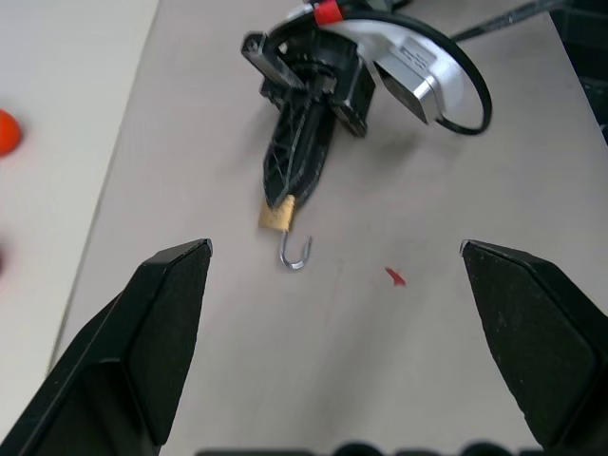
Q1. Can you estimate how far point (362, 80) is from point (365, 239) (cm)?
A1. 10.7 centimeters.

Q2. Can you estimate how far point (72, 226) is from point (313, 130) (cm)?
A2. 21.5 centimeters.

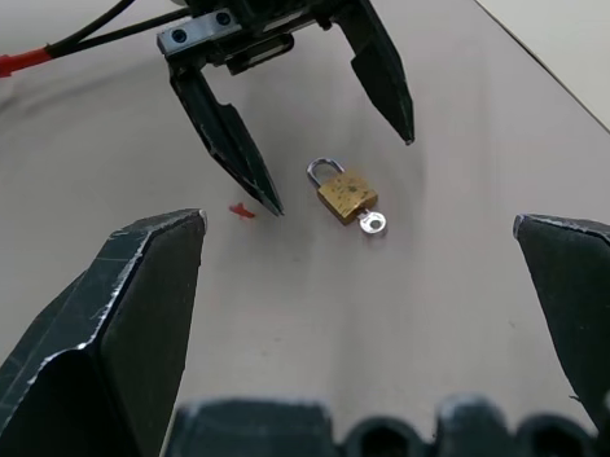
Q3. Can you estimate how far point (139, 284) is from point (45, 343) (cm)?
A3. 1.3 centimeters.

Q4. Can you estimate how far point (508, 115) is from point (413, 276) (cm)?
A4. 12.4 centimeters.

